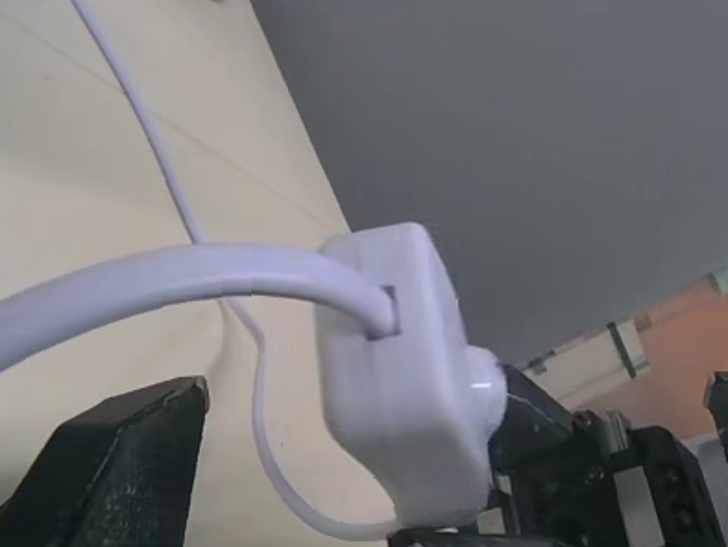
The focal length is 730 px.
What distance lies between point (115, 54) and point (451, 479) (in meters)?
0.339

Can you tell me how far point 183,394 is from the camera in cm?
9.2

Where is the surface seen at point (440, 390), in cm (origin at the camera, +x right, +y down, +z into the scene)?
(0.9, 1.4, 8.7)

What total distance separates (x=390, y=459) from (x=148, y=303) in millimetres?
39

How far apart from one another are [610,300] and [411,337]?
2.716 feet

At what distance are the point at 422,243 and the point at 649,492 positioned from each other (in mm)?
101

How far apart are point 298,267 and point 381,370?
0.018 meters

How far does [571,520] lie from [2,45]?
0.882 feet

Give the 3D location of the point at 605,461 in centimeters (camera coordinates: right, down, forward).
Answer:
(5.8, 4.5, 16.8)

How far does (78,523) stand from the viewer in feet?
0.208

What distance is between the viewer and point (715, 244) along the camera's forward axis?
83.8cm

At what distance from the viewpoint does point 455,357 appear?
0.307 feet

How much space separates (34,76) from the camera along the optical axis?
0.301 meters

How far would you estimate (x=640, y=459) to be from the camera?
0.543 feet

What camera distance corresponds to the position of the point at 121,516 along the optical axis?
7.2 centimetres

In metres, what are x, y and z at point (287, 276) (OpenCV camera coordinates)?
(-0.008, 0.000, 0.078)

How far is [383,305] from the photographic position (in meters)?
0.088

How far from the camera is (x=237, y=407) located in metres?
0.310
